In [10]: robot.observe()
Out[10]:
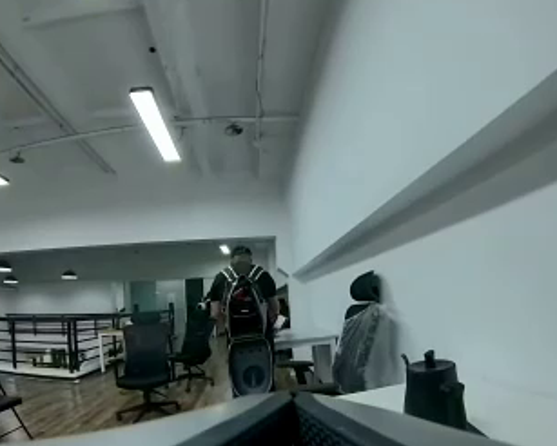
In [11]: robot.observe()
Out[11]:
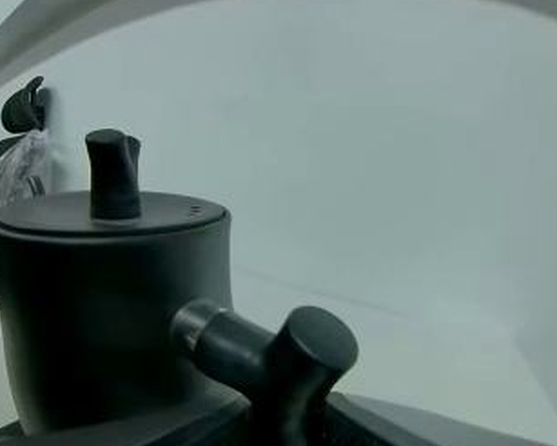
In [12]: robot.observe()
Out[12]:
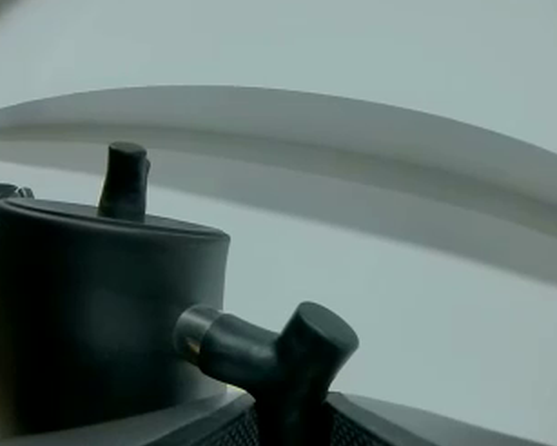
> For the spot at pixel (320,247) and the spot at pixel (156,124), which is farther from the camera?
the spot at pixel (156,124)
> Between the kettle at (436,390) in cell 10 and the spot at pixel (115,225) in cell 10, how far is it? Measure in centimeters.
479 centimetres
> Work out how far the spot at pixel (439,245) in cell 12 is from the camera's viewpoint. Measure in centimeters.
44 centimetres
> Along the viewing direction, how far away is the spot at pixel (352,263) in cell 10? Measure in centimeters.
205 centimetres
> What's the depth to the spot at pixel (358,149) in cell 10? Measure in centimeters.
152 centimetres
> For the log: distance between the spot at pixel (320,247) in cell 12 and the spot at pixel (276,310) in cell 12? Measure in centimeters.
14 centimetres
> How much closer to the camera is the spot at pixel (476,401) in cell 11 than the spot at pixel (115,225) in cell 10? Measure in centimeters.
392 centimetres
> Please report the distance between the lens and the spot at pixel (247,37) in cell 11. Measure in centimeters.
50 centimetres
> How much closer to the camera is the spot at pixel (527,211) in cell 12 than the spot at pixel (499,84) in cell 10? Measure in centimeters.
14 centimetres
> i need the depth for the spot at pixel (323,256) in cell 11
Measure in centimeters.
50 centimetres
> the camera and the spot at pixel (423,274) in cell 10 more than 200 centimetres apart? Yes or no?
no
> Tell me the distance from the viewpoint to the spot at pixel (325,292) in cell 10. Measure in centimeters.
280 centimetres
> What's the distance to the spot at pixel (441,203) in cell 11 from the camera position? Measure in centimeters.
41 centimetres
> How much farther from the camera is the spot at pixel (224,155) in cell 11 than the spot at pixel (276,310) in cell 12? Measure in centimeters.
8 centimetres
